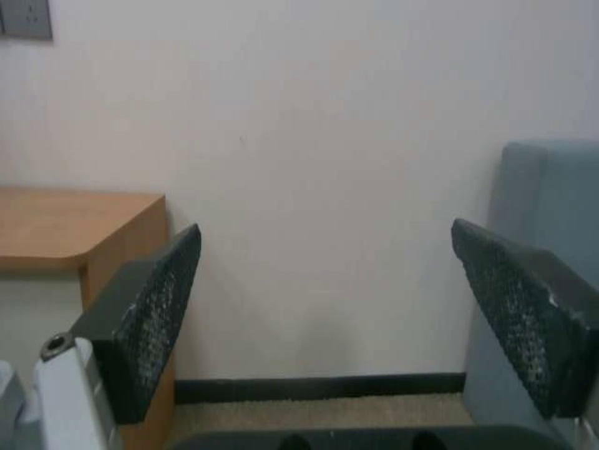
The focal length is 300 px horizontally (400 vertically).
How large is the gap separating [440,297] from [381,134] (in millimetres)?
402

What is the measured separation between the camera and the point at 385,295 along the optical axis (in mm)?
847

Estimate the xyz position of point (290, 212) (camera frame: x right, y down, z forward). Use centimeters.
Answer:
(-2.3, -2.3, 76.6)

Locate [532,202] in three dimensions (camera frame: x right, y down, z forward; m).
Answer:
(0.521, -0.037, 0.671)

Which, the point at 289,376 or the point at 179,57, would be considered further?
the point at 289,376

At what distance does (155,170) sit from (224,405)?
1.666 feet

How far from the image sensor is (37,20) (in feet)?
2.036

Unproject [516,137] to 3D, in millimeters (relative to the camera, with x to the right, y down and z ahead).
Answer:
(574, -173, 792)

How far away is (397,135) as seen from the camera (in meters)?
0.755

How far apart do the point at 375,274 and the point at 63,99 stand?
803 mm

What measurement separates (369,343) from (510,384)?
13.69 inches

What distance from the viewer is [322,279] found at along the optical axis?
2.672 feet

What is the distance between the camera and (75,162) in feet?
2.243

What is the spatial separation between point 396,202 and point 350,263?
0.170 m

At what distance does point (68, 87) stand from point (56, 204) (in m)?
0.208

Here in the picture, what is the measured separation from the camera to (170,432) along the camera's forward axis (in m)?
0.762

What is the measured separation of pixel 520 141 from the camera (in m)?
0.785

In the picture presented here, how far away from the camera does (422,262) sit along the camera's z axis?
2.751 ft

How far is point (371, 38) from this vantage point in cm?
70.0

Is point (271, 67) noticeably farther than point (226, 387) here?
No

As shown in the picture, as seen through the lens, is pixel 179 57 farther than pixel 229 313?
No
